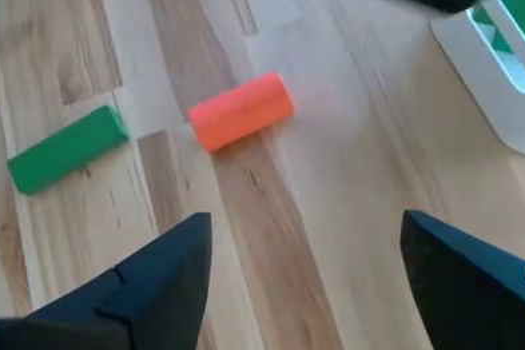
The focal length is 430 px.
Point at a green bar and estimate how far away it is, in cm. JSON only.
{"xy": [76, 146], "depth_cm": 27.6}
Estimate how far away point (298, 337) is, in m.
0.256
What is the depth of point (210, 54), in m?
0.303
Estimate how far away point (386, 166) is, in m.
0.277
